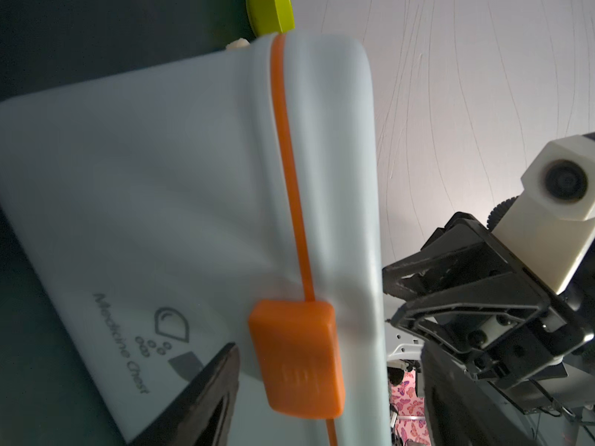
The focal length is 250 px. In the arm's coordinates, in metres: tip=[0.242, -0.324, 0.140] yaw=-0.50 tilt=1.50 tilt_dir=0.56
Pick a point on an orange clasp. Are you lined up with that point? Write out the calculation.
Orange clasp: at (296, 343)
Spot straight below the gripper: (41, 363)
Offset right in the image ≈ -0.006 m (as if seen from straight overhead; perspective puts the point's pixel right of the landing spot)
Offset up in the image ≈ 0.004 m
Image right, in the arm's axes = (cos(yaw), sin(yaw)) = (cos(-0.50), sin(-0.50)) = (0.878, -0.479)
Image up, in the arm's axes = (-sin(yaw), cos(yaw)) = (0.479, 0.878)
Move = offset right × image right + offset up × image up = -0.006 × (0.878, -0.479) + 0.004 × (0.479, 0.878) = (-0.003, 0.006) m
New position = tip + move = (0.242, -0.324) + (-0.003, 0.006) = (0.239, -0.318) m
Length of the move = √((-0.003)² + 0.006²) = 0.007 m
Lined up (within 0.02 m)? 0.007 < 0.02, so yes
